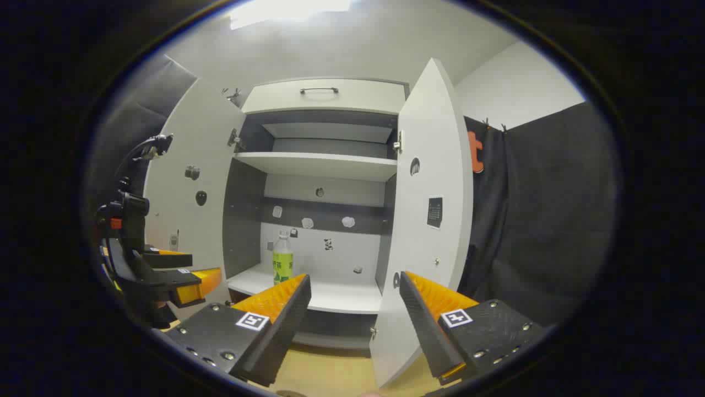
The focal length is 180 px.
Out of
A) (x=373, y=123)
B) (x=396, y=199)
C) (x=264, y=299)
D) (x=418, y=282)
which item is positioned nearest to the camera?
(x=264, y=299)

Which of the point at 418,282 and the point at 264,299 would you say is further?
the point at 418,282

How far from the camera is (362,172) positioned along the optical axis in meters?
0.542

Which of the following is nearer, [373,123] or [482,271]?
[373,123]

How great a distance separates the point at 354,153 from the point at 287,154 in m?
0.326

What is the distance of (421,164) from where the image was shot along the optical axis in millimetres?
264

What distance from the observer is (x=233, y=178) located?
44.0cm

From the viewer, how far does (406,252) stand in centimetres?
29.1

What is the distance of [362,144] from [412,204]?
488 millimetres

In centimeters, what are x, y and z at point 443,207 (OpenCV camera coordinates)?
(10.4, 0.6, 18.7)

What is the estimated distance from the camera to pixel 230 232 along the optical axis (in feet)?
1.449

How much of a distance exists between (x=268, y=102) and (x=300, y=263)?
66.5 cm

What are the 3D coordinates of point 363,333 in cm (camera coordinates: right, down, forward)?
(3.7, 57.0, 50.4)

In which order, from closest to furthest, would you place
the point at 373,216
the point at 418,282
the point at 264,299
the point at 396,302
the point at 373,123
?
the point at 264,299, the point at 418,282, the point at 396,302, the point at 373,123, the point at 373,216

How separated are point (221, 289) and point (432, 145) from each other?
65.6 cm

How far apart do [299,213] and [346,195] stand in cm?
19.6

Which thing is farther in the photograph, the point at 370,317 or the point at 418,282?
the point at 370,317

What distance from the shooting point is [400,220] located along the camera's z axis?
35.7 centimetres

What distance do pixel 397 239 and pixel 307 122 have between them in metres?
0.488

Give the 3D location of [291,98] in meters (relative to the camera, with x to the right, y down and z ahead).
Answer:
(-0.185, -0.351, 0.417)

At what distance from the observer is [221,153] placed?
14.03 inches

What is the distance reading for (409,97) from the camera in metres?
0.324

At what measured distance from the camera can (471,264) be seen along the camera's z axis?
2.514 ft
